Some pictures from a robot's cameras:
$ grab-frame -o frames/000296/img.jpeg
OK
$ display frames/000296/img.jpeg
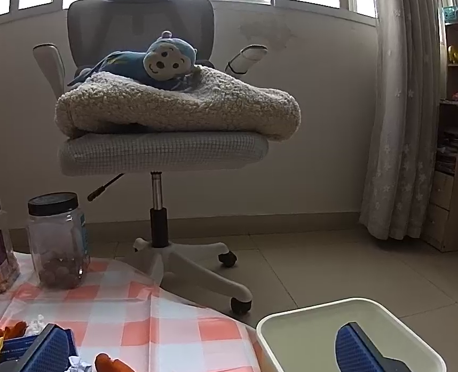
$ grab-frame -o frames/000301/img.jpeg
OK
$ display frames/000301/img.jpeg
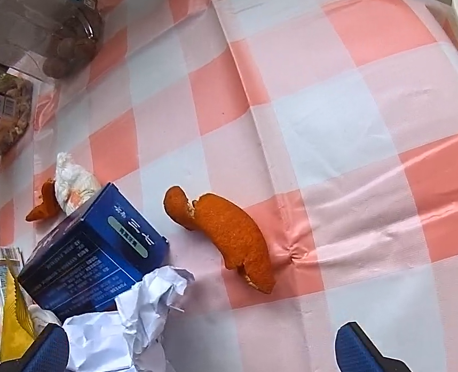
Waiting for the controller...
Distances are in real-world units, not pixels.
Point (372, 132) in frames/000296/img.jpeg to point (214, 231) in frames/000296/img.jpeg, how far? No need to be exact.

0.9 metres

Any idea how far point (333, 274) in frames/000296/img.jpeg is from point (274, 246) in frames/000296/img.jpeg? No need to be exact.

0.3 metres

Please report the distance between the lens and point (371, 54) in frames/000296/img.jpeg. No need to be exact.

1.5 metres

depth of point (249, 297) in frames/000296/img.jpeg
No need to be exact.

0.9 metres

